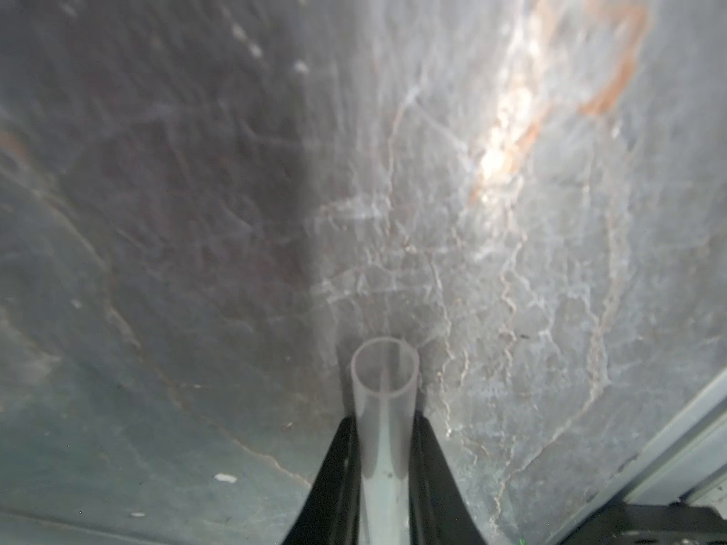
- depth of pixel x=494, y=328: 7.4 cm.
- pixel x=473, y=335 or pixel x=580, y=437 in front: Pixel x=473, y=335.
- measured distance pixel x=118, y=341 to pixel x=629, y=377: 13.7 cm.
